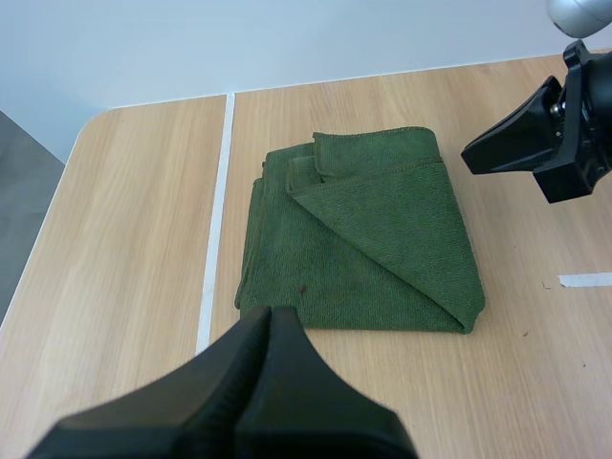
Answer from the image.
The distance between the camera and the point at (211,242) comes out to forty centimetres.
The z-distance from the camera to the point at (37,264) is forty-one centimetres.
The estimated distance from the point at (211,242) to the point at (540,20) is forty-six centimetres.
